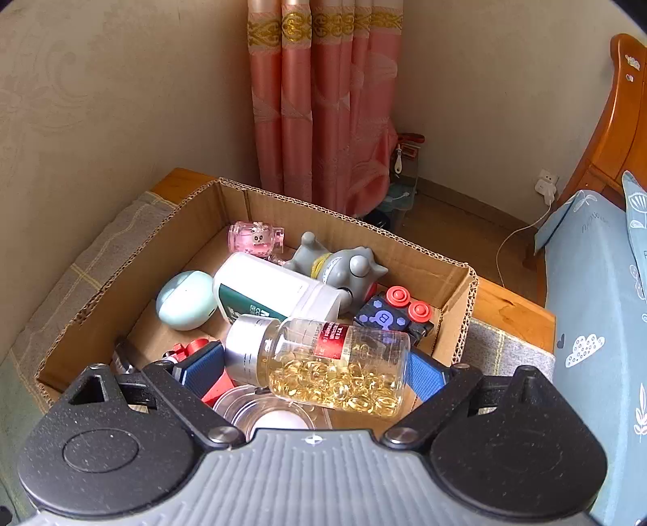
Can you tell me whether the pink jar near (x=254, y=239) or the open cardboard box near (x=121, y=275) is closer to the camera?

The open cardboard box.

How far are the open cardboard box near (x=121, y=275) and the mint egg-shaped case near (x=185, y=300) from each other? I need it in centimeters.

Roughly 5.9 centimeters.

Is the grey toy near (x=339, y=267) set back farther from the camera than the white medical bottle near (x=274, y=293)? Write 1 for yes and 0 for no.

1

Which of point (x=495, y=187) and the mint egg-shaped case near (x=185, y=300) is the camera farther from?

Point (x=495, y=187).

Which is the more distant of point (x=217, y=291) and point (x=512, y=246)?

Point (x=512, y=246).

